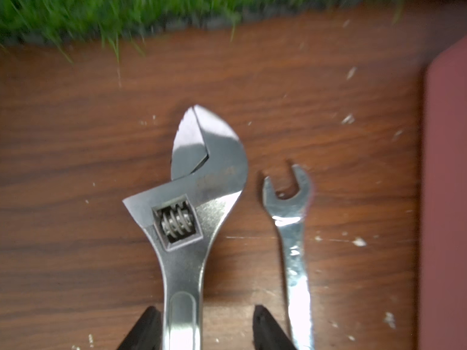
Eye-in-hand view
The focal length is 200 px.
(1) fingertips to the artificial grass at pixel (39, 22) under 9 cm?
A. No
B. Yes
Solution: A
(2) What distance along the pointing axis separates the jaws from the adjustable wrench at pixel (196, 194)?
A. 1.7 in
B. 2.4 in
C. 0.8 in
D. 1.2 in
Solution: D
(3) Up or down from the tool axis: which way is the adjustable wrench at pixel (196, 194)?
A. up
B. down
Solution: A
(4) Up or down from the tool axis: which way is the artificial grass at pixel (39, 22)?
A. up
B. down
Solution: A
